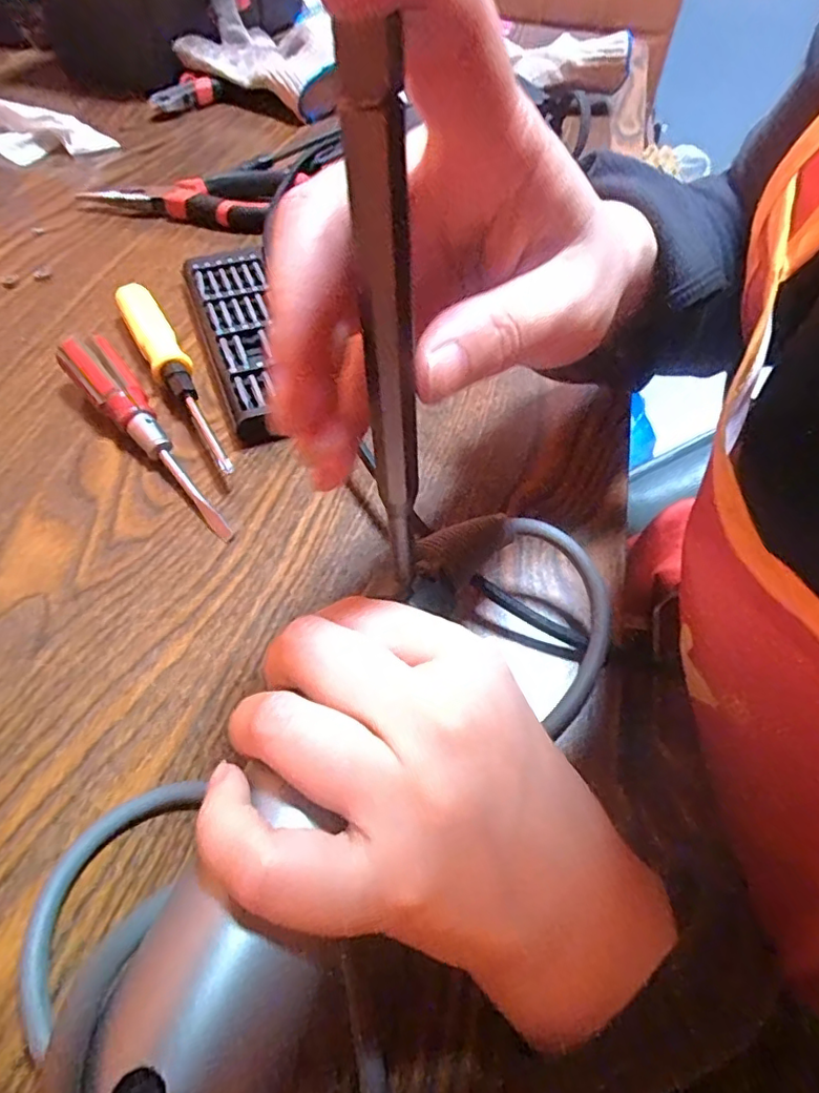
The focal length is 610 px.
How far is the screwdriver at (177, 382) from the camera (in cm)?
31.5
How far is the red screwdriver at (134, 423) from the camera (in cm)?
28.0
